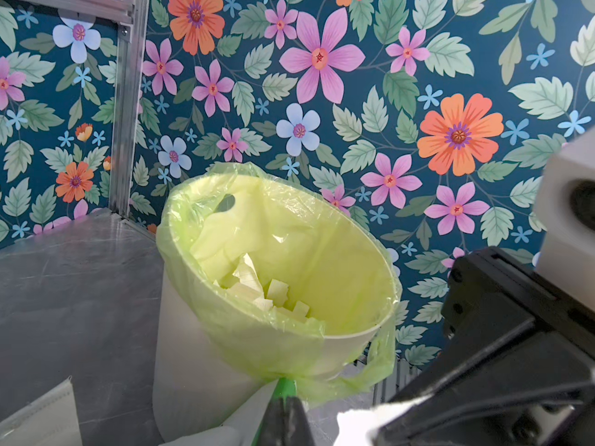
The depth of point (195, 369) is 28.2 centimetres.
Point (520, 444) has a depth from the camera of 12.0 centimetres.
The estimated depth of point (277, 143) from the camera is 60.6 centimetres.
